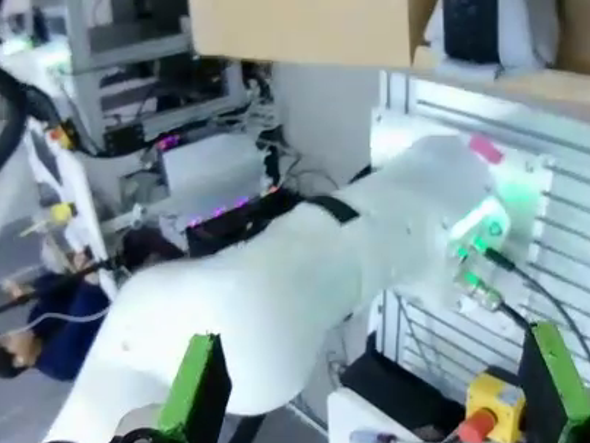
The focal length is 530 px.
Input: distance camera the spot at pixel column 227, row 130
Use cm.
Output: 219.7 cm from the camera.
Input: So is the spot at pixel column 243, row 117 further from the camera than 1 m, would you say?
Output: Yes
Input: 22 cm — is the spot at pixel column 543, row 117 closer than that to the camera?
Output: No
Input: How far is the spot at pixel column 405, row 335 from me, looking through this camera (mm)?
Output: Maybe 783 mm.
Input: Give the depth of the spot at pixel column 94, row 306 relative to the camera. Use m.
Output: Its depth is about 2.205 m.
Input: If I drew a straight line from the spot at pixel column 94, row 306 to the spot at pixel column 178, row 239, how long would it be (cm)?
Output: That's roughly 48.3 cm.
